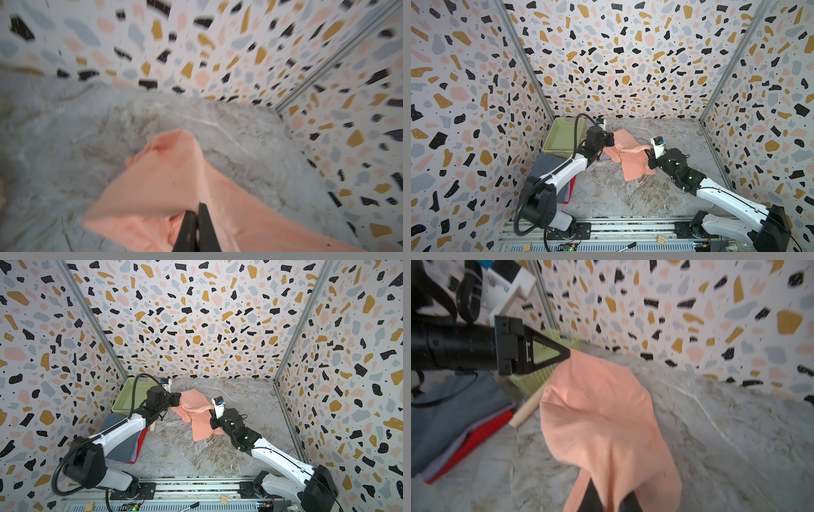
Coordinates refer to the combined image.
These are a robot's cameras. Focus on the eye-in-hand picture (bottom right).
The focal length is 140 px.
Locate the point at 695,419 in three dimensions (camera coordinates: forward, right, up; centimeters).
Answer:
(38.2, 23.4, -8.8)

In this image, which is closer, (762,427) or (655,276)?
(762,427)

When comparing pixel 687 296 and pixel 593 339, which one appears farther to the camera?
pixel 593 339

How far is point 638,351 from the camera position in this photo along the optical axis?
611 mm

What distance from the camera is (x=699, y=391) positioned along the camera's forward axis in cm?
44.6

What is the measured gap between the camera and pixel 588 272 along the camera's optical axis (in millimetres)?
524

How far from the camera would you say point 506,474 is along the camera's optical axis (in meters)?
0.326

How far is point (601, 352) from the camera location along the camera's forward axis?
65.5cm

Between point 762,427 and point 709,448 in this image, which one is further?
point 762,427

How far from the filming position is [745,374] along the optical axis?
450 mm

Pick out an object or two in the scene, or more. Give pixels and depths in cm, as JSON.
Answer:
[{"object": "red shirt", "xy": [482, 432], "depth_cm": 38.0}, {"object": "stick", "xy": [526, 408], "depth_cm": 42.2}, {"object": "slate-grey shirt", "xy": [455, 399], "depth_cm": 39.3}, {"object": "lavender shirt", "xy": [452, 447], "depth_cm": 34.3}]

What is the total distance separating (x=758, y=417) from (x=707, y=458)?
0.646 feet

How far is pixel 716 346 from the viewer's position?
448 mm

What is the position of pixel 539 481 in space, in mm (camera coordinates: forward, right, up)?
(310, -152, -199)

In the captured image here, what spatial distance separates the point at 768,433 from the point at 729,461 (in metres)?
0.135

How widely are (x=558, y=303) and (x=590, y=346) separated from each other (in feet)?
0.795

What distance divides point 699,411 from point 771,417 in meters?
0.171

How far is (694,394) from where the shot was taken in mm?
442
